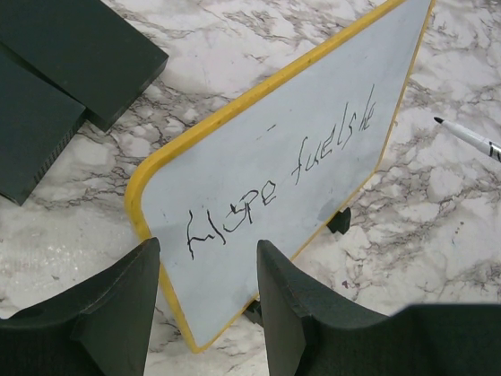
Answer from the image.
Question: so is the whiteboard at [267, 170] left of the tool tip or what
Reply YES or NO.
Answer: NO.

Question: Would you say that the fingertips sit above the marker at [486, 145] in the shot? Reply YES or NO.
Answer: NO.

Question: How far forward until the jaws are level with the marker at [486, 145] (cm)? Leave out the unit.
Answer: 11.0

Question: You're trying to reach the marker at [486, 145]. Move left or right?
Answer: right

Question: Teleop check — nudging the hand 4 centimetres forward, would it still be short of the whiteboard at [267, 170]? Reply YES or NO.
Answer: YES.

